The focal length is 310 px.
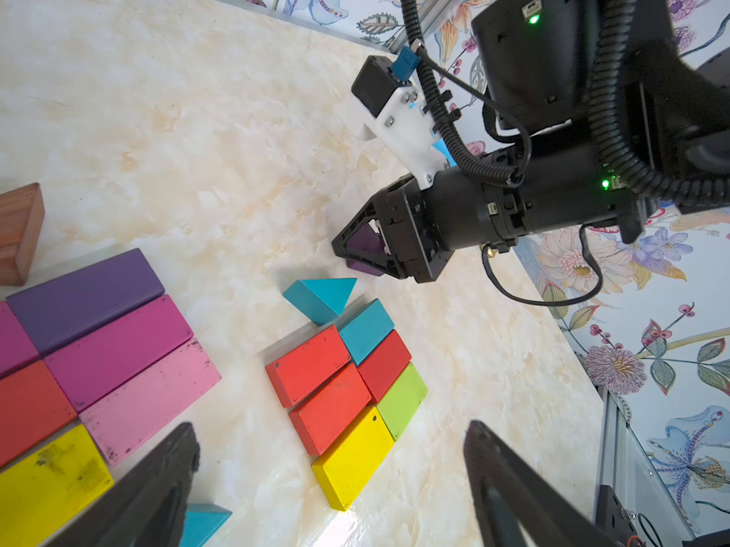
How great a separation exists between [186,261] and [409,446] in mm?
225

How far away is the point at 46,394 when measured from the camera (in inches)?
4.82

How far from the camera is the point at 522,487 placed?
7.4 cm

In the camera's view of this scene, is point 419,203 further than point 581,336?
No

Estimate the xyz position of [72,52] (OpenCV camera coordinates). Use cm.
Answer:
(-20.9, -14.8, 19.4)

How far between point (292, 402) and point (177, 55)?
0.294 m

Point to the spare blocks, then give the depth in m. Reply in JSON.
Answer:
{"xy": [41, 369], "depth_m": 0.124}

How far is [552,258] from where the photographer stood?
616mm

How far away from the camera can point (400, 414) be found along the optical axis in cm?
25.5

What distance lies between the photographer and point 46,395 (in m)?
0.123

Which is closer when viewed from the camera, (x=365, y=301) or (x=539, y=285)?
(x=365, y=301)

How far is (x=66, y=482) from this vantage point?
0.389 feet

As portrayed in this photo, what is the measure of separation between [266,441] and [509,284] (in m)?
0.452

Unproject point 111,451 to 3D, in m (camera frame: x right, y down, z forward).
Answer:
(-0.117, 0.076, 0.131)

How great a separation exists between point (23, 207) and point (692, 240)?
751mm

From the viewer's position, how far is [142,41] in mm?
235

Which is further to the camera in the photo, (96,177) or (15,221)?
(96,177)

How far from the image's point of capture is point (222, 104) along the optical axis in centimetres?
26.8
